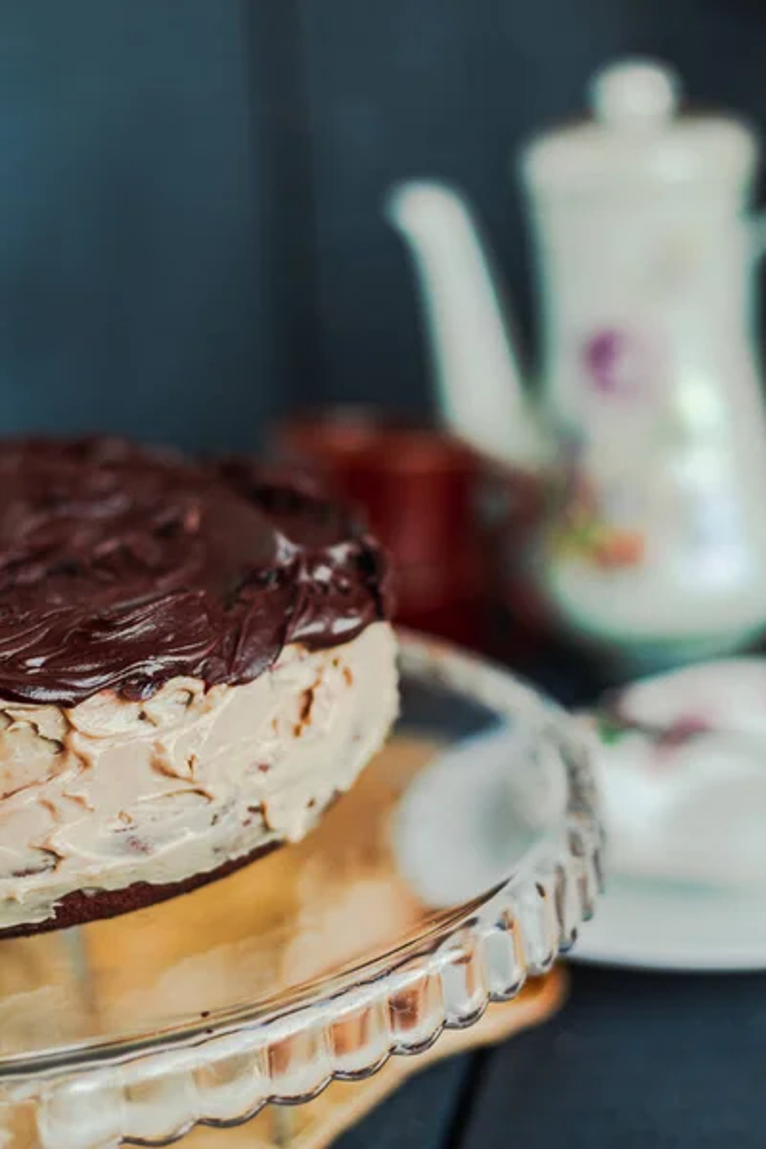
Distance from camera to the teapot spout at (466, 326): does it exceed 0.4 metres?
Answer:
yes
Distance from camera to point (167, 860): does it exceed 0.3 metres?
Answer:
yes
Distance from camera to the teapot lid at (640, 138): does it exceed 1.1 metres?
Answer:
no
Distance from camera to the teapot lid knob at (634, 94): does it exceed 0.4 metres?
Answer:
yes
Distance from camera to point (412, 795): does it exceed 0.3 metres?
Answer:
yes
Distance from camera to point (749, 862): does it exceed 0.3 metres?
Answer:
yes
